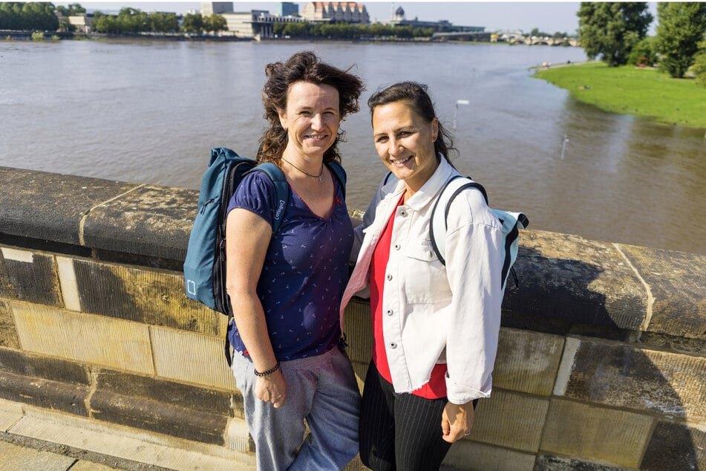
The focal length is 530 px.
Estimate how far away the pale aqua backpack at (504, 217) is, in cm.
147.9
